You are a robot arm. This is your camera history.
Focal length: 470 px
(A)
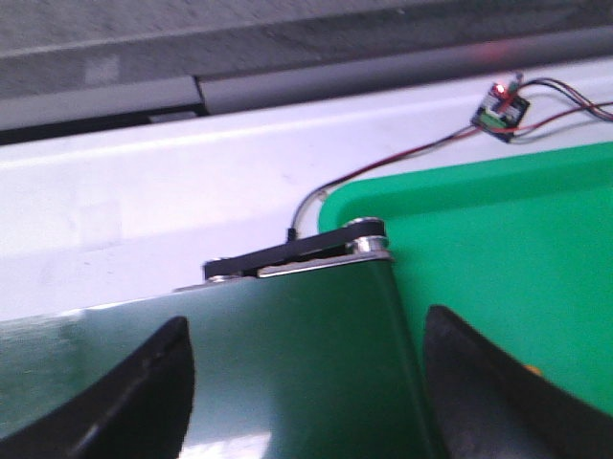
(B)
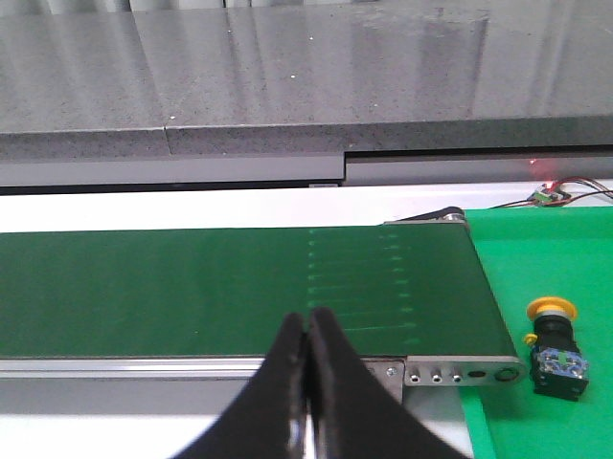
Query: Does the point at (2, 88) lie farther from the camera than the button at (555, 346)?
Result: yes
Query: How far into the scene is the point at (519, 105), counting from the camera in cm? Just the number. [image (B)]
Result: 57.9
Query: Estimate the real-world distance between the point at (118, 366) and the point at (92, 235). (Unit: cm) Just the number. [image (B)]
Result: 15.8
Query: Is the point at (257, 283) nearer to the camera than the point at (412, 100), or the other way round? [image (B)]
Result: point at (257, 283)
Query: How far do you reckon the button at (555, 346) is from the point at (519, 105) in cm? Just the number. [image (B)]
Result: 32.5
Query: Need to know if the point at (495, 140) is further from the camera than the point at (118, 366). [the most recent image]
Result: yes
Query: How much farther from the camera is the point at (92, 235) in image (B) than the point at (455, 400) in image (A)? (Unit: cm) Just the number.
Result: 36.1
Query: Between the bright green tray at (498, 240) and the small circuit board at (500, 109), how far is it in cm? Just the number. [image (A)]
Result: 11.9
